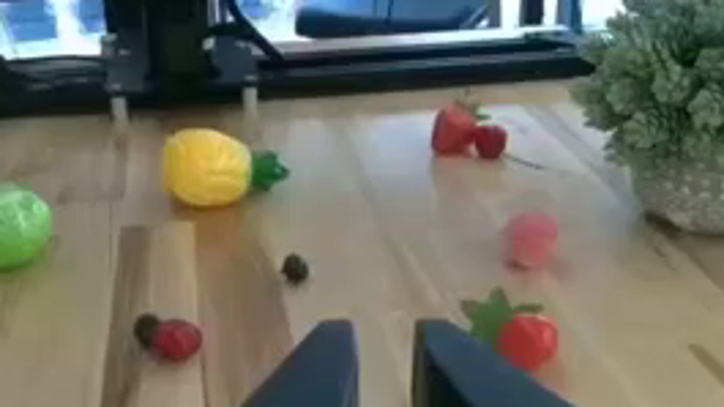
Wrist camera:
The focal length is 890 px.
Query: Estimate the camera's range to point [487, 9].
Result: Roughly 299.6 cm from the viewpoint.
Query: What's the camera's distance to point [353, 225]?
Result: 53.8 cm from the camera.
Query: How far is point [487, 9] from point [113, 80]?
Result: The distance is about 240.5 cm.
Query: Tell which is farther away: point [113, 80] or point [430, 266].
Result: Point [113, 80] is the farther one.
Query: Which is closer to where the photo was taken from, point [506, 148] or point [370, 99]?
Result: Looks like point [506, 148].
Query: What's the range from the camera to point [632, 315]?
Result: 44.7 cm.
